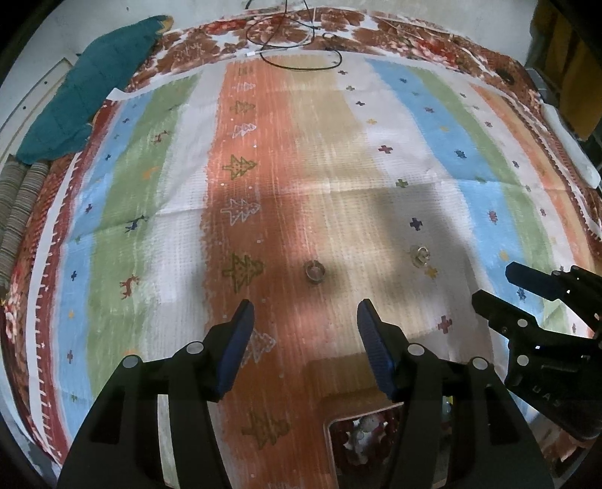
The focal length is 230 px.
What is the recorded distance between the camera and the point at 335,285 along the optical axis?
211 mm

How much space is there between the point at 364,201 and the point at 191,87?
41.3 centimetres

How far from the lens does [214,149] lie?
271mm

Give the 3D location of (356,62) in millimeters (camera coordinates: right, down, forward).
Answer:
(117, -419, 388)

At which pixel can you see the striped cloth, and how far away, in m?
[339, 169], 0.263 m

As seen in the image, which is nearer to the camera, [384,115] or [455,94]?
[384,115]

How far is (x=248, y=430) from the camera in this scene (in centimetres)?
14.9

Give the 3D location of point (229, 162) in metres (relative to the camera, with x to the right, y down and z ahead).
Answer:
(-0.093, -0.106, 0.262)

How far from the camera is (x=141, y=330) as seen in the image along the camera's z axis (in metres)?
0.183

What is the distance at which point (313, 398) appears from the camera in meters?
0.170

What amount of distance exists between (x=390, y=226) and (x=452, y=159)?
17.5cm

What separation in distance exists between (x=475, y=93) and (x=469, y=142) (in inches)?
12.46

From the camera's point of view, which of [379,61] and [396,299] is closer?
[396,299]

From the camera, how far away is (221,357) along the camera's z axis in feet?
0.245

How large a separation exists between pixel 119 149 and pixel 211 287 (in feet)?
1.102

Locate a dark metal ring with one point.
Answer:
[314,272]

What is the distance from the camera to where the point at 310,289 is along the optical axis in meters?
0.208

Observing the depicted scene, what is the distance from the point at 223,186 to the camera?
24.9cm
